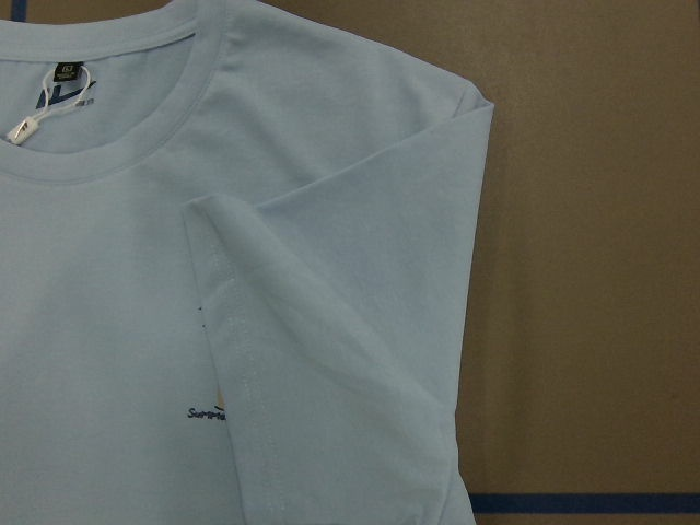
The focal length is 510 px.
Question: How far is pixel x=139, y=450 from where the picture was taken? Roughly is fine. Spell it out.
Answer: Twenty-seven centimetres

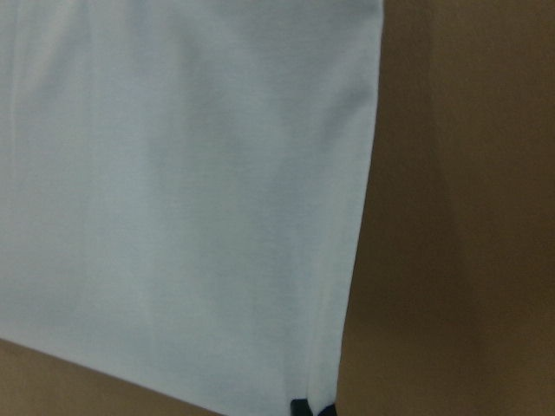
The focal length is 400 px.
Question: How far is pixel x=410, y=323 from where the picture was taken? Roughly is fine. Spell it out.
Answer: Nineteen centimetres

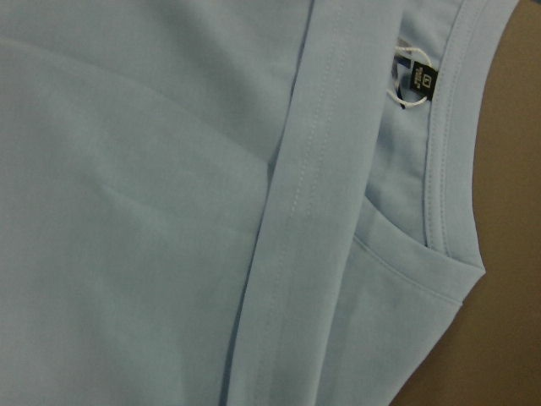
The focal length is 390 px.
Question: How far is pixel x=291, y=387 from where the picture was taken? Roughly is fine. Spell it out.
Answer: Seventeen centimetres

